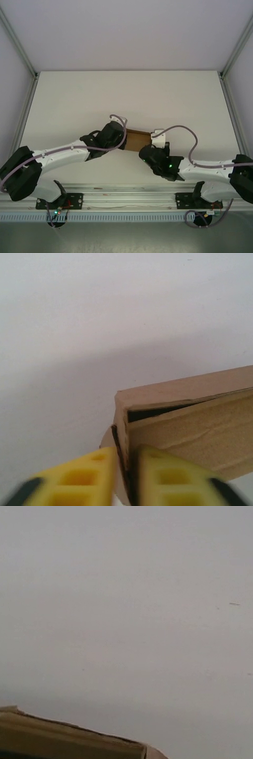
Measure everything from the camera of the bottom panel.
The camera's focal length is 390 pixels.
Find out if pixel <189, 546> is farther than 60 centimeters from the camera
No
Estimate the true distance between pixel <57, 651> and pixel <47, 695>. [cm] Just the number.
3.8
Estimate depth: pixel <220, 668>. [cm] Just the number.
27.0
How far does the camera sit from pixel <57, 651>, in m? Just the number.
0.279
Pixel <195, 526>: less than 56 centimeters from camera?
Yes
